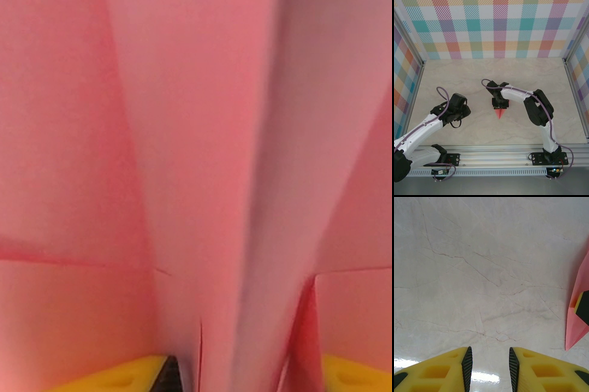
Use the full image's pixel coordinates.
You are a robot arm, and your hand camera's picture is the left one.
Say the move that gets the fingers lined up with the paper plane located at (209,89). Tell me briefly.

The move is 0.4 cm to the left and 5.5 cm up.

How far away from the viewer does the paper plane located at (209,89) sit? Tell me briefly.

I'd say 7.3 cm.

